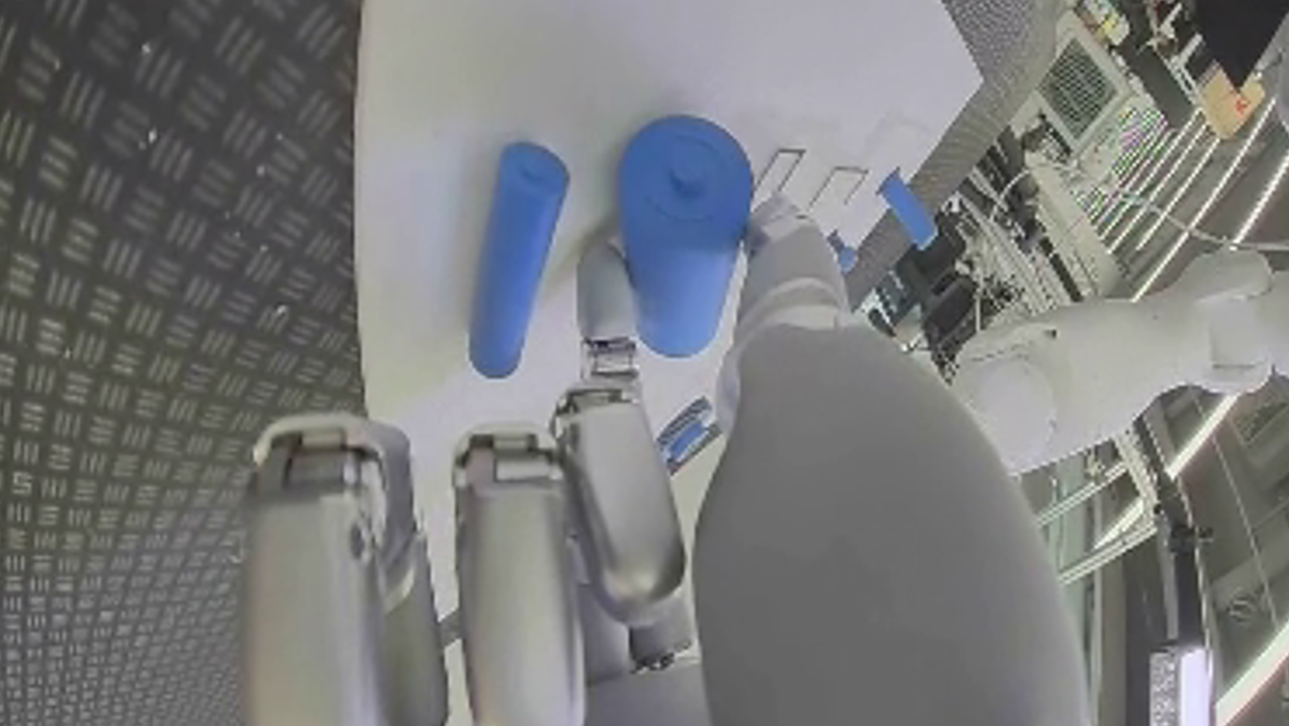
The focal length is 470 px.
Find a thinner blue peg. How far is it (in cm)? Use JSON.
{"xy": [515, 255], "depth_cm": 8.8}
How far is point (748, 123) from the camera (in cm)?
13.9
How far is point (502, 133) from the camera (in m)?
0.084
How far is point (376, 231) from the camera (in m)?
0.078
